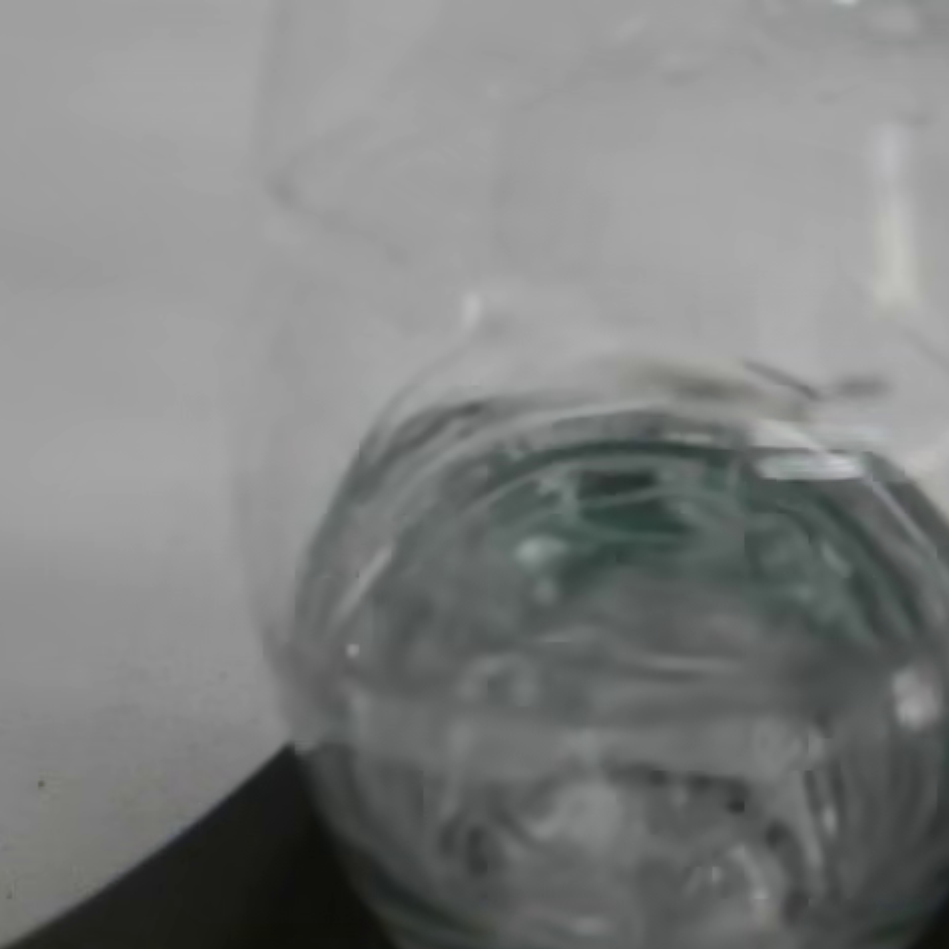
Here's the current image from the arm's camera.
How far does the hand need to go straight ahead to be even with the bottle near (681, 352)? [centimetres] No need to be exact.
19
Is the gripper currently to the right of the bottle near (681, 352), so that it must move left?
No
